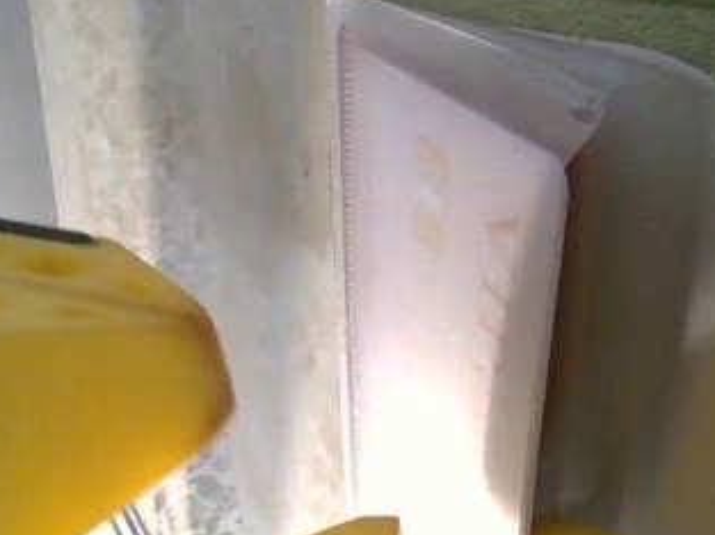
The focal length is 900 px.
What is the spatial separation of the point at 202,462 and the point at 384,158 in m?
0.22

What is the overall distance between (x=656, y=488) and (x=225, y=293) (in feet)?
0.55

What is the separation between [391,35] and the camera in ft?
0.38

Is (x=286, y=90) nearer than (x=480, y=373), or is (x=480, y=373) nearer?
(x=480, y=373)

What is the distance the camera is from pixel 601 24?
9.4 cm

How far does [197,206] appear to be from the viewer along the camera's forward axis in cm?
26.3

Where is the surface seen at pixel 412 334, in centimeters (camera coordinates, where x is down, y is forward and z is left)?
(0.9, 12.5, -0.8)

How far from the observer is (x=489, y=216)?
100mm

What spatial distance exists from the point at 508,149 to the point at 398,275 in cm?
3.5

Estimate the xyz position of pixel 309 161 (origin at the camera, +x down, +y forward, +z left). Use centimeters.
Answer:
(-2.2, 18.2, 0.9)

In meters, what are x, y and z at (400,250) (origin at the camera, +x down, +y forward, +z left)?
(-0.002, 0.123, -0.006)

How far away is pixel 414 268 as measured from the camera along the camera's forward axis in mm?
120

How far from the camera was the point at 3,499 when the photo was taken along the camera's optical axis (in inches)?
3.96

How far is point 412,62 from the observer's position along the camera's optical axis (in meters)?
0.11

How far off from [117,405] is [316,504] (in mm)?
118

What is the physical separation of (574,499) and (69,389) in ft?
0.21

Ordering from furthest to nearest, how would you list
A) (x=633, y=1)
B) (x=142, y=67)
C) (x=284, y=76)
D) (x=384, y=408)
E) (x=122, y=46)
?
(x=122, y=46) > (x=142, y=67) > (x=284, y=76) > (x=384, y=408) > (x=633, y=1)

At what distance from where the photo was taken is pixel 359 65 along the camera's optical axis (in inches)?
4.84

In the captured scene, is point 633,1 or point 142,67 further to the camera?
point 142,67

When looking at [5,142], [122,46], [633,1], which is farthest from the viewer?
[5,142]

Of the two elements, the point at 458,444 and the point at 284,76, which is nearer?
the point at 458,444

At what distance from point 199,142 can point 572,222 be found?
0.16 metres

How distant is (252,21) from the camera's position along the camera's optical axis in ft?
0.65
